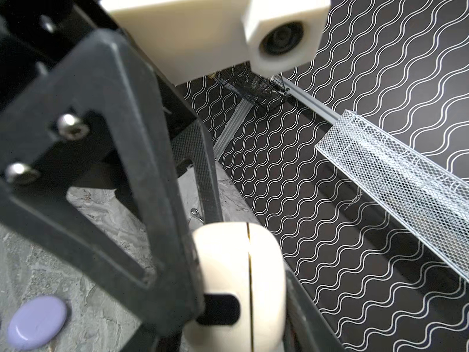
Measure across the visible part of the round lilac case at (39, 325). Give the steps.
Physical size ≈ 4.9 cm
Opposite edges: (19, 308), (53, 337)
Apparent size = √((53 - 19)² + (337 - 308)²) = 45 px
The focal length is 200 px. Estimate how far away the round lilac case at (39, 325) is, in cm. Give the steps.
Distance = focal length × physical size / apparent size = 200 × 4.9 / 45 = 21.8 cm
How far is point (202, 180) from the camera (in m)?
0.110
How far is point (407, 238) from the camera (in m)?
0.469
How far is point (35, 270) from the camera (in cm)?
26.6
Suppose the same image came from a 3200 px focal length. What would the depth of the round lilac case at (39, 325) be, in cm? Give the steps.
Distance = focal length × physical size / apparent size = 3200 × 4.9 / 45 = 348.4 cm
